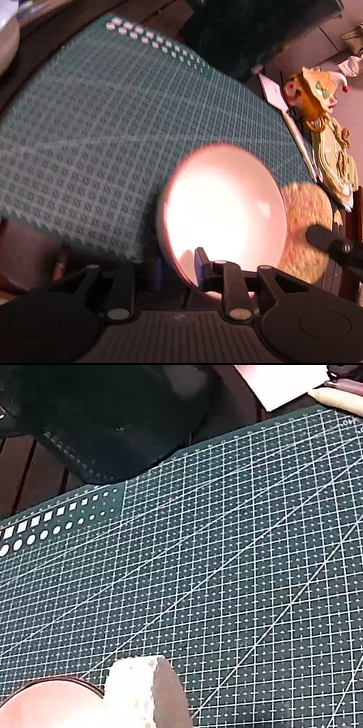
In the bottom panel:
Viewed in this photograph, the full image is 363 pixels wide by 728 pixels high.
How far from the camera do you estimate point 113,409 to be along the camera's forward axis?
334mm

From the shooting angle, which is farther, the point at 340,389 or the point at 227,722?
the point at 340,389

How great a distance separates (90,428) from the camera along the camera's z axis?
34.2 centimetres

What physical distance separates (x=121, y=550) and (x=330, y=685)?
17.2 cm

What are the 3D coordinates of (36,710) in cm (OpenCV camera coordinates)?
(-6.6, 7.3, 21.5)

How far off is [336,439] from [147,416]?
0.420ft

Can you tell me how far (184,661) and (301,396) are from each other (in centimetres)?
19.3

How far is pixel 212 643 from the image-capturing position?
0.27m

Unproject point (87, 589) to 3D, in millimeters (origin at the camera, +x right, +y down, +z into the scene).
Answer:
(-64, 28, 339)

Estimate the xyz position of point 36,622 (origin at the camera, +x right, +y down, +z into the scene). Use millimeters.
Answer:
(-104, 53, 349)

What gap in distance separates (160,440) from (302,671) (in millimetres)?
196

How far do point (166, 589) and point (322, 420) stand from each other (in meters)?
0.14

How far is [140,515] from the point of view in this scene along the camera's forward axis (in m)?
0.35

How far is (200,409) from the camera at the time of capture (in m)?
0.36

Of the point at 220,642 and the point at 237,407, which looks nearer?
the point at 220,642

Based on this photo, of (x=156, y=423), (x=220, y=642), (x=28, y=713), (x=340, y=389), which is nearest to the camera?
(x=28, y=713)

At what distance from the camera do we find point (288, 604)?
254mm

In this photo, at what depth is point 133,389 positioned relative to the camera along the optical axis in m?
0.33

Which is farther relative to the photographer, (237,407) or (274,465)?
(237,407)

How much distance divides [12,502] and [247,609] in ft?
0.93

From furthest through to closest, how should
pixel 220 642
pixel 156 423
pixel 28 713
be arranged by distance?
pixel 156 423
pixel 220 642
pixel 28 713

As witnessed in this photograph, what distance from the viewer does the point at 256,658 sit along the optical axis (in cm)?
24.7

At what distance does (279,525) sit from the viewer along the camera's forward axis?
0.28 metres
